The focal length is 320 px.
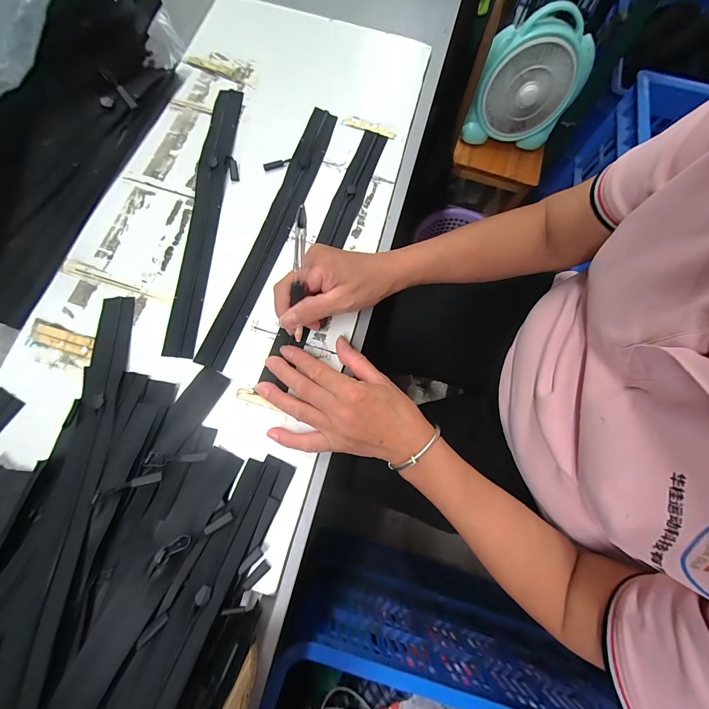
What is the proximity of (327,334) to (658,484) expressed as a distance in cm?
28.0

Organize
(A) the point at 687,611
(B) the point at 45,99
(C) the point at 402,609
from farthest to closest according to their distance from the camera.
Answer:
(C) the point at 402,609, (B) the point at 45,99, (A) the point at 687,611

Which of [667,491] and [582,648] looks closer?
[667,491]

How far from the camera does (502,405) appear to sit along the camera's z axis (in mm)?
388

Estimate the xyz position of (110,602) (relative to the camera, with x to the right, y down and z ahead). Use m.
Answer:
(-0.182, 0.185, 0.237)

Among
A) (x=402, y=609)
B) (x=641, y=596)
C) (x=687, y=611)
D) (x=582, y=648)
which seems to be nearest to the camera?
(x=687, y=611)

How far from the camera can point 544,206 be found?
357mm

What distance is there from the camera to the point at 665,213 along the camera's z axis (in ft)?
0.737

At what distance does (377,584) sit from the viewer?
2.120 ft

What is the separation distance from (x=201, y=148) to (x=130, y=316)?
22.1 centimetres

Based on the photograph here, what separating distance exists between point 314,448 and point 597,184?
35.5 cm

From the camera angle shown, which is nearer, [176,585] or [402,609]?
[176,585]

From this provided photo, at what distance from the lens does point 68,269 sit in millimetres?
335

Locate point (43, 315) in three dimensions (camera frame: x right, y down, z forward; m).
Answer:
(-0.313, -0.039, 0.320)

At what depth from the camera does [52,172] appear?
0.343 m

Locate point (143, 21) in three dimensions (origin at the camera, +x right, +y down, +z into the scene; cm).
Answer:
(-25.3, -39.9, 38.1)

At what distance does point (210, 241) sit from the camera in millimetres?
352

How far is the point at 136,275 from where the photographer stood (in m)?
0.337

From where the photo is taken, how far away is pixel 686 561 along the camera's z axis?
0.176m

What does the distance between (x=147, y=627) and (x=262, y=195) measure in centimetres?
41.3

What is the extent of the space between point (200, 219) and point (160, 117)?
0.516 feet

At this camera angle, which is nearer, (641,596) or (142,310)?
(641,596)

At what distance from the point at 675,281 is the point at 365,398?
0.775ft
